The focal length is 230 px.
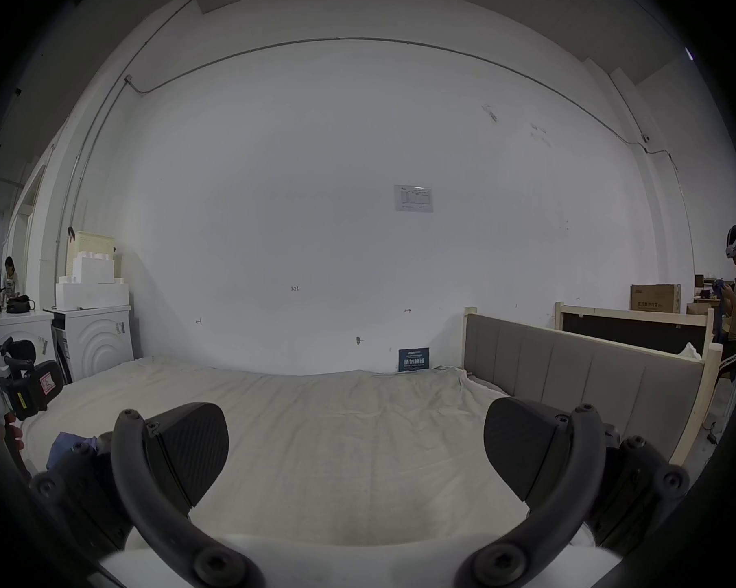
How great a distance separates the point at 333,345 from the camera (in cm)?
122.0

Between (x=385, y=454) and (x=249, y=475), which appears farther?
(x=385, y=454)

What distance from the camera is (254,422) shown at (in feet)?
2.109

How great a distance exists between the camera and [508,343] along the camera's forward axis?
0.770 metres

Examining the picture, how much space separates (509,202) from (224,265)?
6.050ft

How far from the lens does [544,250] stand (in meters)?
1.309

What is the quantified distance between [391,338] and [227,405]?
0.870 m

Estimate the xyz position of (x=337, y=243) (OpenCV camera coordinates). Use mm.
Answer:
(-163, -271, 1214)

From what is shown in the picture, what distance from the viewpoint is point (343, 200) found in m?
1.211

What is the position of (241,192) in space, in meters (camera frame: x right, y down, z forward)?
(-0.760, -0.608, 1.164)

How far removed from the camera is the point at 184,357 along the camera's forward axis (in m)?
1.156

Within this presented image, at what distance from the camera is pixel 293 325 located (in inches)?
47.37

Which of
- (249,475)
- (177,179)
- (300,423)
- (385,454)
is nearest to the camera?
(249,475)

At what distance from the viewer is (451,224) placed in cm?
125.7

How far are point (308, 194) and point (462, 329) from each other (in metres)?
1.174

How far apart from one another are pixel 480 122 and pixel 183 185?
2.167 m

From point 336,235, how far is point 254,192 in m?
0.580

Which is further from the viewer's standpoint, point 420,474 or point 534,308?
point 534,308

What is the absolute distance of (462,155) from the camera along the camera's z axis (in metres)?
1.255

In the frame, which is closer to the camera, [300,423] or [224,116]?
[300,423]

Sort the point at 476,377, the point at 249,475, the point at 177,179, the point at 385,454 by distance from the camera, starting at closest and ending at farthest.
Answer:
the point at 249,475 → the point at 385,454 → the point at 476,377 → the point at 177,179

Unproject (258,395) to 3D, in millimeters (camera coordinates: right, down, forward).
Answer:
(-456, 435, 845)

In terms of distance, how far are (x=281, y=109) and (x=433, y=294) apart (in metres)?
1.573
